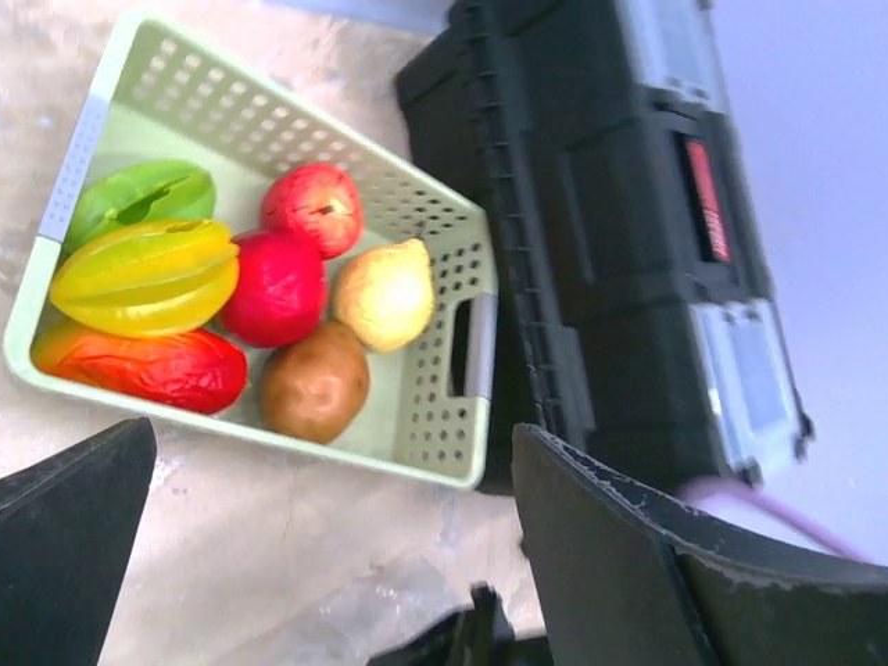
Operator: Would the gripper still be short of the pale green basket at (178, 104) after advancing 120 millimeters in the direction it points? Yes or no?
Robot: yes
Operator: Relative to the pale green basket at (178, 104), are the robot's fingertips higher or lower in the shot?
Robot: lower
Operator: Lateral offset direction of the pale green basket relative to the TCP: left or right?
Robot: left
